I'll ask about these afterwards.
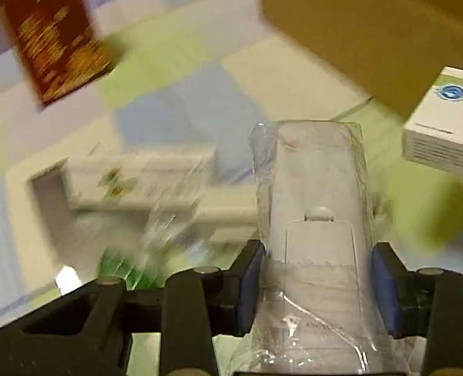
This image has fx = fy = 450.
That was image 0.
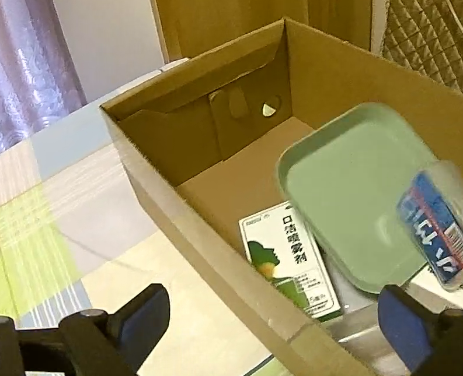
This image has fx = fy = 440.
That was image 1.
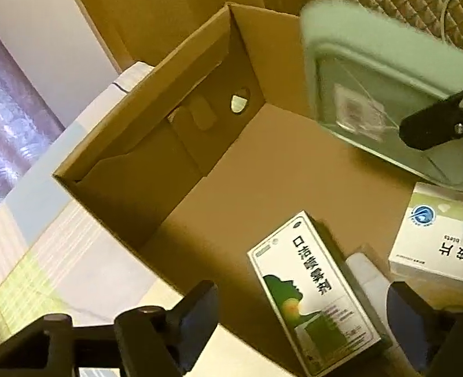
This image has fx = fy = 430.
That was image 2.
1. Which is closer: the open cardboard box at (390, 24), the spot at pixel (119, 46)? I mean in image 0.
The open cardboard box at (390, 24) sits closer.
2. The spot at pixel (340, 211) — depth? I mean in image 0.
16.6 cm or so.
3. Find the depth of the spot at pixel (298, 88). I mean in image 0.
That's 48.8 cm.
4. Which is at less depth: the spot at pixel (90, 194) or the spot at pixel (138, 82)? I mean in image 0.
The spot at pixel (90, 194) is nearer the lens.
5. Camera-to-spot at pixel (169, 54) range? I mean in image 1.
It's about 66.7 cm away.
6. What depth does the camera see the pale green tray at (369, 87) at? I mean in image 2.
The pale green tray at (369, 87) sits about 19.8 cm away.
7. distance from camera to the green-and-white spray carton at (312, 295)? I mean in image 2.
That's 28.4 cm.
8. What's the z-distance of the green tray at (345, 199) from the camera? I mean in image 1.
Looks like 32.8 cm.
